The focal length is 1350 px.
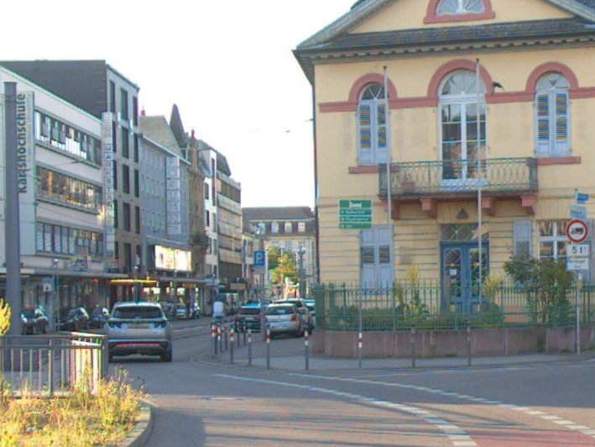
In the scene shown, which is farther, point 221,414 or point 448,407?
point 448,407

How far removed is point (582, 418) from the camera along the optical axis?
19.1m

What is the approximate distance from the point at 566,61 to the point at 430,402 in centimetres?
1991

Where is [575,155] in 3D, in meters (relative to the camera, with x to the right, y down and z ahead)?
(8.23, -1.98, 39.81)

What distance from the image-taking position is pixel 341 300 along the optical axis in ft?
118

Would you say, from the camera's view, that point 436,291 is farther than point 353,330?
Yes

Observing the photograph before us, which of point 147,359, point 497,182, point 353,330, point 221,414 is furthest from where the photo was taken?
point 497,182

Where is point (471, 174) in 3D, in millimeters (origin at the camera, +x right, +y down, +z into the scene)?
(5472, -1489, 42735)

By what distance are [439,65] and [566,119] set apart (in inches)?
169

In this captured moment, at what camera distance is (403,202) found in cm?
4077

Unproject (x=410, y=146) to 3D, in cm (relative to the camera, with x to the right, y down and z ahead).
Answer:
(349, -226, 4177)

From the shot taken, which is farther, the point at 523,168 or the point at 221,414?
the point at 523,168

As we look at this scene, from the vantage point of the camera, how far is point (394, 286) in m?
38.6

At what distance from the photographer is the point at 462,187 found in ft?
136

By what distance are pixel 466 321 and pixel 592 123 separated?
28.2ft

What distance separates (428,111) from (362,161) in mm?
2559

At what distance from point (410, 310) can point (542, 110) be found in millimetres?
7065

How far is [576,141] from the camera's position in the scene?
1568 inches

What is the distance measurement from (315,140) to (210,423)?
25.4 m

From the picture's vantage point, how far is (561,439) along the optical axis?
16358 mm

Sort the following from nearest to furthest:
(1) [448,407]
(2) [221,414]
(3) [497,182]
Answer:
(2) [221,414]
(1) [448,407]
(3) [497,182]

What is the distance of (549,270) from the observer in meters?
36.5

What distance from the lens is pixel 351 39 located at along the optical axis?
42563mm
